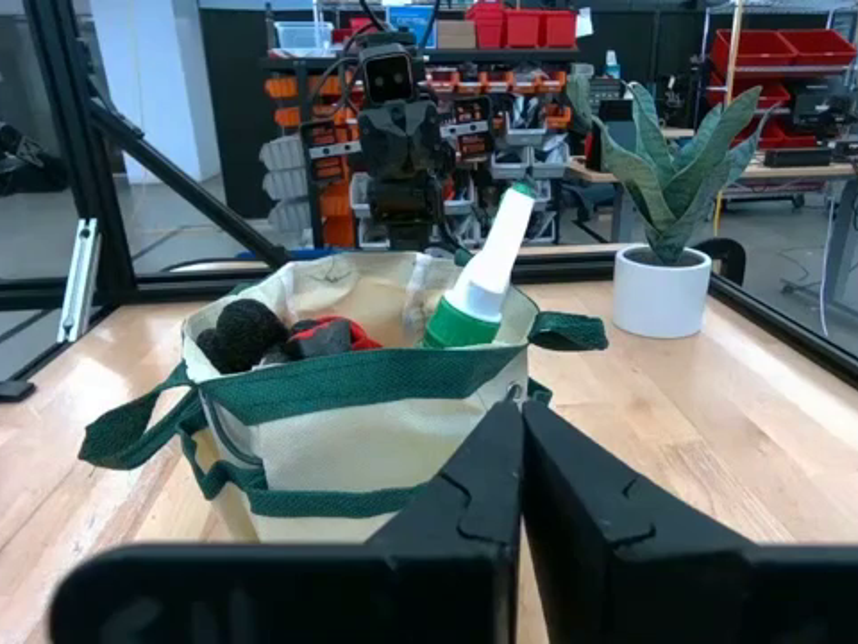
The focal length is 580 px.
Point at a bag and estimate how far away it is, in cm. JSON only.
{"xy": [322, 435], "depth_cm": 22.1}
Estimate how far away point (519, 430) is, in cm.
9.1
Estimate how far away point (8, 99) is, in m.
4.479
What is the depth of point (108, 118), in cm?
63.5
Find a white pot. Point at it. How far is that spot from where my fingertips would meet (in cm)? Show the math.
Where the fingertips would meet: pixel (516, 425), depth ~ 10.9 cm
White pot: pixel (660, 292), depth ~ 57.1 cm
Ahead = object depth - fingertip depth = 57.1 - 10.9 = 46.2 cm
Right of the fingertips ~ 18.7 cm
Down from the fingertips ~ -5.2 cm
Total distance = sqrt(ahead**2 + right**2 + down**2) = sqrt(46.2**2 + 18.7**2 + (-5.2)**2) = 50.1 cm
